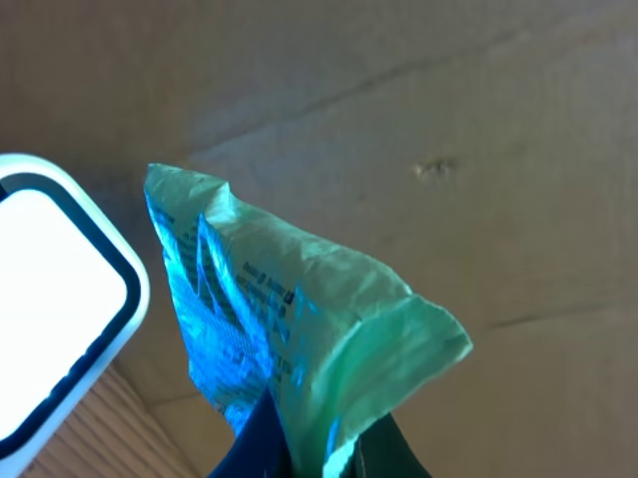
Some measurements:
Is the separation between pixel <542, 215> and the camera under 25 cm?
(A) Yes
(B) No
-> (A) Yes
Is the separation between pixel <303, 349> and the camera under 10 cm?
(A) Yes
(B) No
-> (A) Yes
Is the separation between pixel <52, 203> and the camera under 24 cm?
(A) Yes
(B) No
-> (A) Yes
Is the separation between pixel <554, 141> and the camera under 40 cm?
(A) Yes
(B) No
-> (A) Yes
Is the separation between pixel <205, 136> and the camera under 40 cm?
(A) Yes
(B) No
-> (A) Yes
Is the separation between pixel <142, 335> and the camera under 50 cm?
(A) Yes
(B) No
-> (A) Yes
